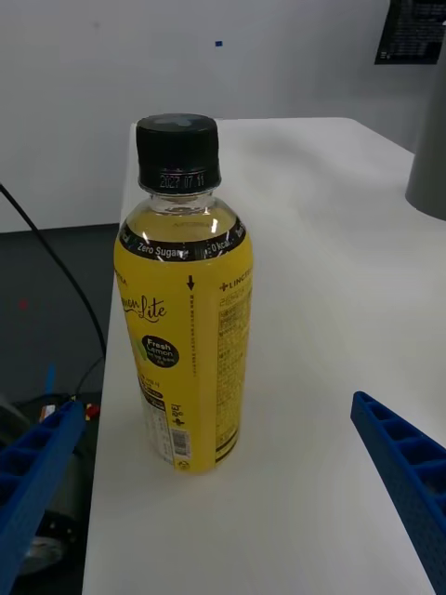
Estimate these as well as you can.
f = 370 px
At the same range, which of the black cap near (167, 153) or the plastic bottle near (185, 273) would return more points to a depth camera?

the plastic bottle

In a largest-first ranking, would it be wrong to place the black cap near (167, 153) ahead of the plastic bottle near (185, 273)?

yes

